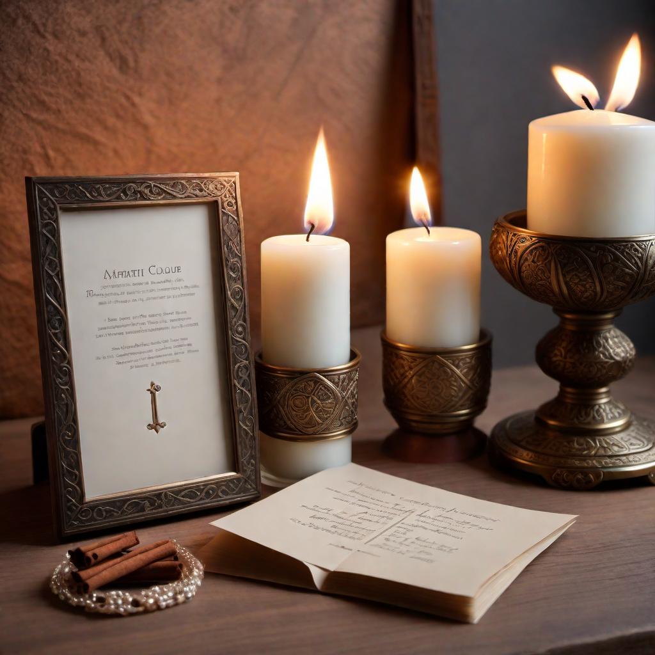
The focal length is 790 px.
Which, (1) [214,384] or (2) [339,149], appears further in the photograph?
(2) [339,149]

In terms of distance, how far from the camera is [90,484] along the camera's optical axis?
2.20 feet

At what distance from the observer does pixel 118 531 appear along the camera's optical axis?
2.25ft

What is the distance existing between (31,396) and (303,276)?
16.0 inches

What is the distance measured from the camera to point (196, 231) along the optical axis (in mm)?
705

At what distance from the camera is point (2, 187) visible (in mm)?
865

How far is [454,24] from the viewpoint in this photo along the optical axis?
100cm

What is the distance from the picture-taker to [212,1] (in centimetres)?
90

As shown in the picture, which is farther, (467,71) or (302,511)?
(467,71)

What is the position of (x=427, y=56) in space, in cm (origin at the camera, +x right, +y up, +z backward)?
(13, 34, -99)

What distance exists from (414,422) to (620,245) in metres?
0.27

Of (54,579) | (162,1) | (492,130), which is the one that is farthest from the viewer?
(492,130)

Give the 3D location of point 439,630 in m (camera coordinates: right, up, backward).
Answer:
(0.08, -0.21, -0.54)

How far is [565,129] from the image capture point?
28.0 inches

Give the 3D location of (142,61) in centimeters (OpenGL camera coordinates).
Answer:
(-21, 30, -88)

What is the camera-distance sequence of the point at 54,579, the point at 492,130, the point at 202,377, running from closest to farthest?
the point at 54,579
the point at 202,377
the point at 492,130

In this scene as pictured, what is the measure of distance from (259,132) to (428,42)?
243mm

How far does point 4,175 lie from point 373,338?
0.50 m

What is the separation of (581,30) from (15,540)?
0.91 meters

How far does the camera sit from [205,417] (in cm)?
72

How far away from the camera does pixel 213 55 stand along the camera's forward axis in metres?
0.91

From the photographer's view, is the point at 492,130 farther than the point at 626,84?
Yes

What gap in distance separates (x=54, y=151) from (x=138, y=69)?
0.13 meters
